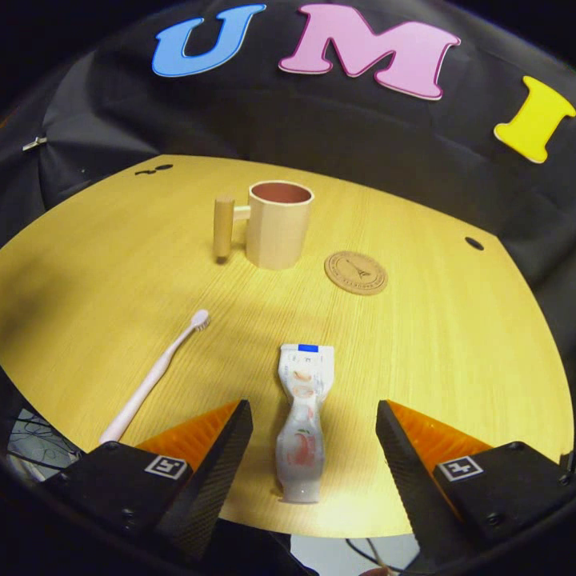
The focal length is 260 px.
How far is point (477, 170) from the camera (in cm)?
47.9
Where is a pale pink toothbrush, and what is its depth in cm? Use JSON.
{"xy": [154, 380], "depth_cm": 18.1}
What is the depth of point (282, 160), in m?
0.614
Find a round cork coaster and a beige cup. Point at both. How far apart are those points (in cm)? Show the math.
Round cork coaster: at (356, 273), depth ≈ 36.2 cm
Beige cup: at (278, 223), depth ≈ 28.1 cm
Offset in the image plane ≈ 11.6 cm
Depth offset = 36.2 − 28.1 = 8.1 cm
Straight-line distance = √(offset in the image plane² + depth offset²) = √(11.6² + 8.1²) = 14.1 cm
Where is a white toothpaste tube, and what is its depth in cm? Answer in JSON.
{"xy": [302, 419], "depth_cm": 16.6}
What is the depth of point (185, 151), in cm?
61.7
